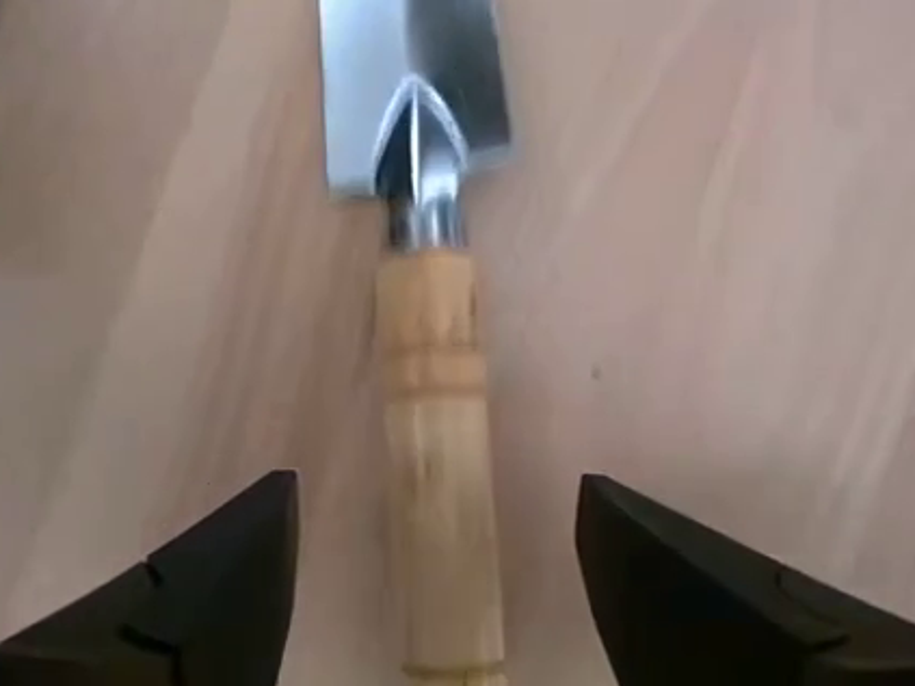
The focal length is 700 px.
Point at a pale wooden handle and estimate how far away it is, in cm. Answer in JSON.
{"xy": [429, 295], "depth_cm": 11.3}
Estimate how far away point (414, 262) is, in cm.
11.4
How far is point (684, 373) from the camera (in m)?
0.124
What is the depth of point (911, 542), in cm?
12.1
